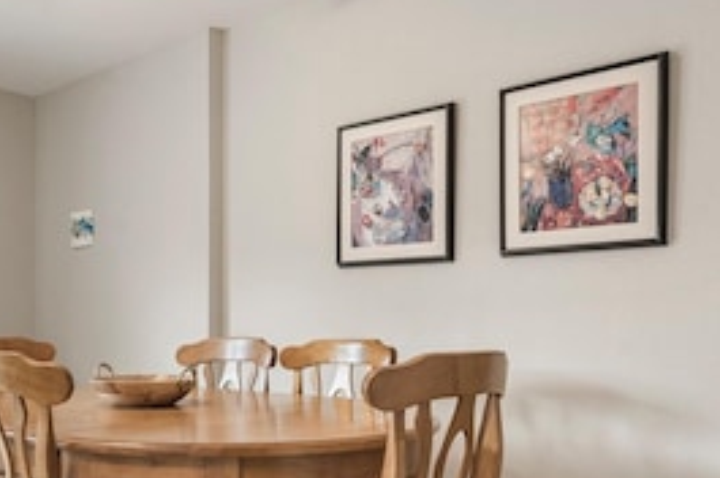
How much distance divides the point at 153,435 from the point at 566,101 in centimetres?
190

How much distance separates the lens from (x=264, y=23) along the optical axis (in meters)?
3.93

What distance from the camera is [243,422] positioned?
76.0 inches

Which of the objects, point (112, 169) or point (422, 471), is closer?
point (422, 471)

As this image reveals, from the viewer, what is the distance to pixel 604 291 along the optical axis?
2.81 m

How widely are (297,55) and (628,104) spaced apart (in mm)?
1577

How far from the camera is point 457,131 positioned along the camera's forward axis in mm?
3209

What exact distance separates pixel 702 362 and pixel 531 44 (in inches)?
49.2

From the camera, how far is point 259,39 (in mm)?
3946

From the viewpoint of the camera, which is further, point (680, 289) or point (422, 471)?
point (680, 289)

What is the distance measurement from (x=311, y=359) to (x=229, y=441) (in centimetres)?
122

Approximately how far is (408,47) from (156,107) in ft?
5.27

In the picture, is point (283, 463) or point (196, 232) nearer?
point (283, 463)

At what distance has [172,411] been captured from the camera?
216 cm

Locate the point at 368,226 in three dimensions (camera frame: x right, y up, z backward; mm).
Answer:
(17, 41, -3439)

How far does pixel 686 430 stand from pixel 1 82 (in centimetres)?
420

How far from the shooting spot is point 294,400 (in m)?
2.45

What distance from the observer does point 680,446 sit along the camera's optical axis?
2.60m

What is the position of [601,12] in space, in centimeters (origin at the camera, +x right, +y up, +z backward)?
(78, 74, -290)

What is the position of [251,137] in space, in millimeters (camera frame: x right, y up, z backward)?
(-551, 488, -3950)

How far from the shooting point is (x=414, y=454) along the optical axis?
1732 mm

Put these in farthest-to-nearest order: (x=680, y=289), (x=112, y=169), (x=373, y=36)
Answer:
1. (x=112, y=169)
2. (x=373, y=36)
3. (x=680, y=289)

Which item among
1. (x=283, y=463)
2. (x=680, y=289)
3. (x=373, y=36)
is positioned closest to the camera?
(x=283, y=463)
